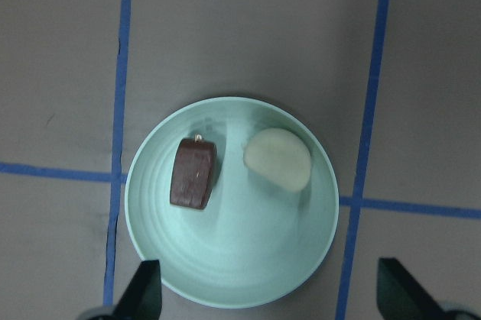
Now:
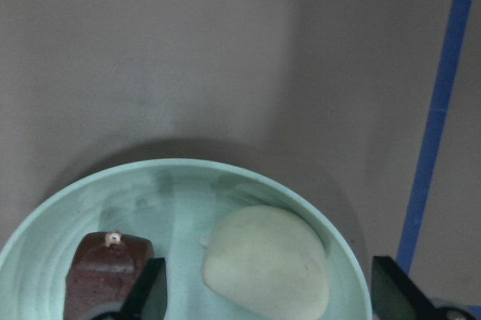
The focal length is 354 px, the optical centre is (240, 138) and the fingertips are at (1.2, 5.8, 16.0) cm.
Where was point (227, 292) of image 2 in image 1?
[256, 166]
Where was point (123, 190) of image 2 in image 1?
[200, 120]
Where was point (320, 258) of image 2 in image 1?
[307, 154]
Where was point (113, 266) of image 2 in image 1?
[198, 150]
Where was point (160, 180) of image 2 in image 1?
[220, 115]
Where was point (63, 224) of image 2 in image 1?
[168, 139]
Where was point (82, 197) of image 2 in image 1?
[179, 122]
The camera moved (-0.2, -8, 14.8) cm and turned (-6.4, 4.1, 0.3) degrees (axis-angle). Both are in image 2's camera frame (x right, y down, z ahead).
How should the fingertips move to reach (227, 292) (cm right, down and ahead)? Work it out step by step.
Same point in image 1: (256, 166)
Lens distortion: small
Without the rotation = (256, 166) rotated by (6.4, -4.1, -0.3) degrees = (231, 126)
Parallax in y = 126 - 292 = -166 px
Pixels from centre = 126 - 138 = -12 px
Depth = (focal length × move down - pixels from centre × move ahead) / parallax = (354 × (-8) - (-12) × 14.8) / (-166) = (-2832 - (-177.6)) / (-166) = -2654.4 / (-166) = 16.0 cm
Right of the camera = (x - centre x) × depth / focal length = (227 - 240) × 16.0 / 354 = -0.6 cm
Down from the camera = (y - centre y) × depth / focal length = (292 - 138) × 16.0 / 354 = 7.0 cm
From the fingertips = (right, down, depth) - fingertips = (-0.6, 7.0, 16.0) - (1.2, 5.8, 16.0) = (-1.8, 1.2, 0.0) cm
Between the fingers? maybe
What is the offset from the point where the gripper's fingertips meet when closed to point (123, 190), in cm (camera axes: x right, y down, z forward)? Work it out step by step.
Same point in image 1: (200, 120)
Lens distortion: small
Without the rotation = (200, 120) rotated by (6.4, -4.1, -0.3) degrees = (173, 80)
Parallax in y = 80 - 190 = -110 px
Pixels from centre = 80 - 138 = -58 px
Depth = (focal length × move down - pixels from centre × move ahead) / parallax = (354 × (-8) - (-58) × 14.8) / (-110) = (-2832 - (-858.4)) / (-110) = -1973.6 / (-110) = 17.9 cm
Right of the camera = (x - centre x) × depth / focal length = (123 - 240) × 17.9 / 354 = -5.9 cm
Down from the camera = (y - centre y) × depth / focal length = (190 - 138) × 17.9 / 354 = 2.6 cm
From the fingertips = (right, down, depth) - fingertips = (-5.9, 2.6, 17.9) - (1.2, 5.8, 16.0) = (-7.1, -3.2, 1.9) cm
Between the fingers? no
